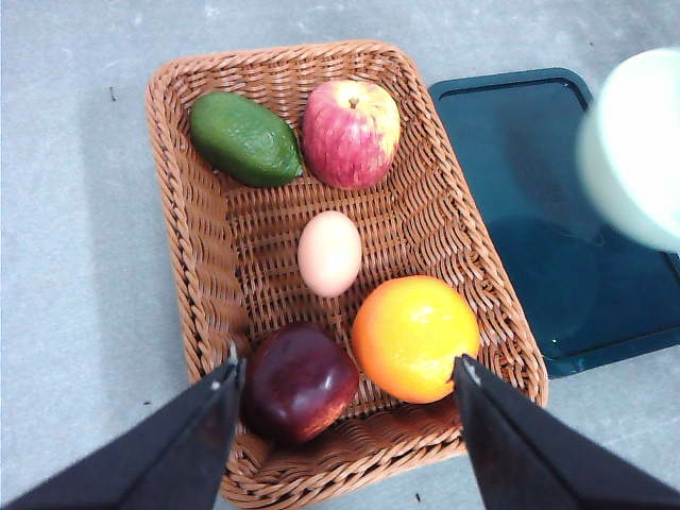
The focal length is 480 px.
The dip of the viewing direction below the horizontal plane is 66 degrees.
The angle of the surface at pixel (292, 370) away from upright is 86 degrees.
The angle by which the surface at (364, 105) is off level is 17 degrees.
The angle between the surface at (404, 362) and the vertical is 60 degrees.
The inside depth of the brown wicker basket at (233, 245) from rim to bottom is 5.7 cm.
